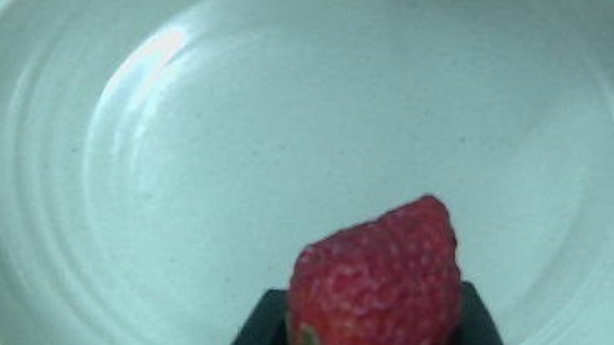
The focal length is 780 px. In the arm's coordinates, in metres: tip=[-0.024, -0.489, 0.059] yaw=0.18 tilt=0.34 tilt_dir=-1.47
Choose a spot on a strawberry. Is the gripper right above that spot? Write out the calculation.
Strawberry: at (373, 293)
Where the gripper would land: (360, 177)
Offset right in the picture: about 0.001 m
Offset up in the picture: about 0.027 m, ignoring height (the point only appears below the landing spot because of the viewpoint)
Picture right, in the arm's axes = (cos(yaw), sin(yaw)) = (cos(0.18), sin(0.18)) = (0.984, 0.179)
Picture up, in the arm's axes = (-sin(yaw), cos(yaw)) = (-0.179, 0.984)
Move = offset right * picture right + offset up * picture up = 0.001 * (0.984, 0.179) + 0.027 * (-0.179, 0.984) = (-0.004, 0.027) m
New position = tip + move = (-0.024, -0.489) + (-0.004, 0.027) = (-0.028, -0.462) m
Length of the move = sqrt((-0.004)^2 + 0.027^2) = 0.027 m
Lined up (within 0.02 m)? 0.027 >= 0.02, so no
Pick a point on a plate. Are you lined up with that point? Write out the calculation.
Plate: at (258, 56)
Where the gripper would land: (360, 177)
Offset right in the picture: about -0.024 m
Offset up in the picture: about 0.037 m
Picture right, in the arm's axes = (cos(yaw), sin(yaw)) = (cos(0.18), sin(0.18)) = (0.984, 0.179)
Picture up, in the arm's axes = (-sin(yaw), cos(yaw)) = (-0.179, 0.984)
Move = offset right * picture right + offset up * picture up = -0.024 * (0.984, 0.179) + 0.037 * (-0.179, 0.984) = (-0.030, 0.032) m
New position = tip + move = (-0.024, -0.489) + (-0.030, 0.032) = (-0.054, -0.457) m
Length of the move = sqrt((-0.030)^2 + 0.032^2) = 0.044 m
Lined up (within 0.02 m)? 0.044 >= 0.02, so no
